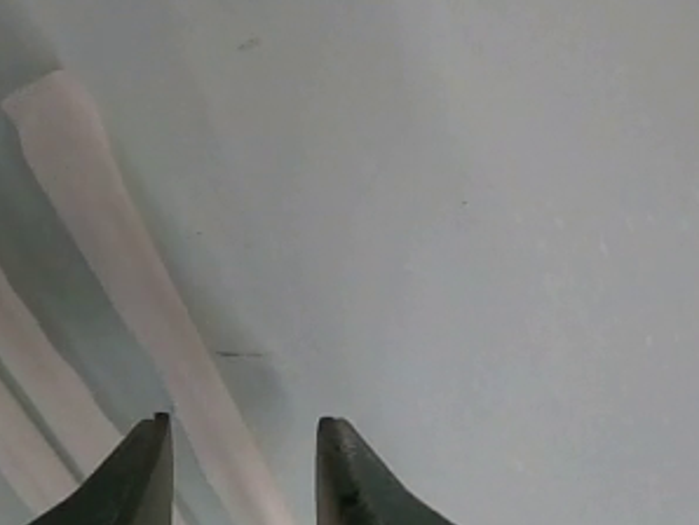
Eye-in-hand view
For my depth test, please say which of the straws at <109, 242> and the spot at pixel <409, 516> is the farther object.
I'd go with the straws at <109, 242>.

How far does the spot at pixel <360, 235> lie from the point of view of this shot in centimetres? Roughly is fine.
The depth is 16 centimeters.

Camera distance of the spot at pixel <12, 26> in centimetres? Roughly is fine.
The camera is 14 centimeters from the spot at pixel <12, 26>.

